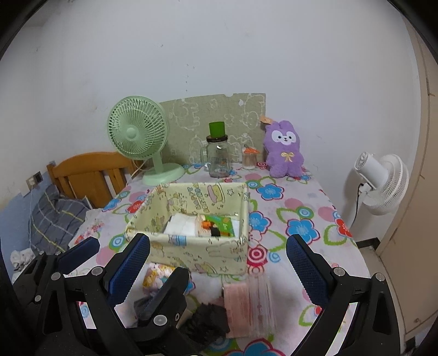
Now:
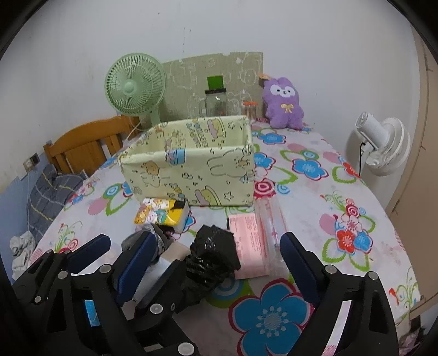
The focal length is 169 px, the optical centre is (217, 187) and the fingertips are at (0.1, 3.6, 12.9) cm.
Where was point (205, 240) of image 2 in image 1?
[203, 315]
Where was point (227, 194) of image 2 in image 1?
[223, 267]
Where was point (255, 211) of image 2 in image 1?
[246, 282]
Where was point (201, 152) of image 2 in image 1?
[200, 241]
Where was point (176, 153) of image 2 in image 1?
[178, 239]
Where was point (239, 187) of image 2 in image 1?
[233, 264]
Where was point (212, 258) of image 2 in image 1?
[208, 326]
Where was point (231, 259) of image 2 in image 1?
[223, 328]
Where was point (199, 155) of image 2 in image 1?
[198, 243]
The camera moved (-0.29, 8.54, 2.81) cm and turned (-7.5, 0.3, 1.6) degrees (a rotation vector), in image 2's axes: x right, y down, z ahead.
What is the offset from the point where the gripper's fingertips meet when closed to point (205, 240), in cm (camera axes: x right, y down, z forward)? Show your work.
Same point in image 1: (203, 315)
Lens distortion: too large to triangulate
Estimated depth ≈ 15.4 cm
Right of the camera ≈ -1.2 cm
Down from the camera ≈ 5.0 cm
From the fingertips = (right, down, depth) − fingertips = (-1.2, 5.0, 15.4) − (0.1, 3.6, 12.9) = (-1.3, 1.4, 2.5) cm
Is that point where the fingertips would close? no
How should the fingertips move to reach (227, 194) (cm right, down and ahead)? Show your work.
Same point in image 1: (223, 267)
Lens distortion: too large to triangulate
Estimated depth ≈ 23.4 cm
Right of the camera = (x − centre x) × depth / focal length = (227 − 217) × 23.4 / 169 = 1.4 cm
Down from the camera = (y − centre y) × depth / focal length = (194 − 187) × 23.4 / 169 = 1.0 cm
From the fingertips = (right, down, depth) − fingertips = (1.4, 1.0, 23.4) − (0.1, 3.6, 12.9) = (1.3, -2.6, 10.5) cm
Is that point where the fingertips would close? no
